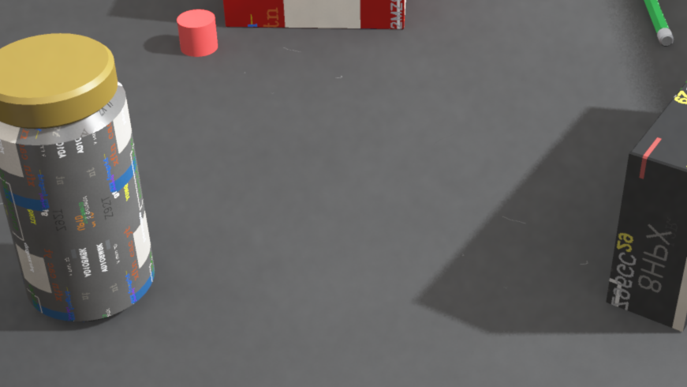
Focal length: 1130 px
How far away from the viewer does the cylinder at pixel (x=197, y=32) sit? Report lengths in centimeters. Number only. 71.4
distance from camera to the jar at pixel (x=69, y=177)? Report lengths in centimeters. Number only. 47.5
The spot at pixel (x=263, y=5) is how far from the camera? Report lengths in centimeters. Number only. 74.2
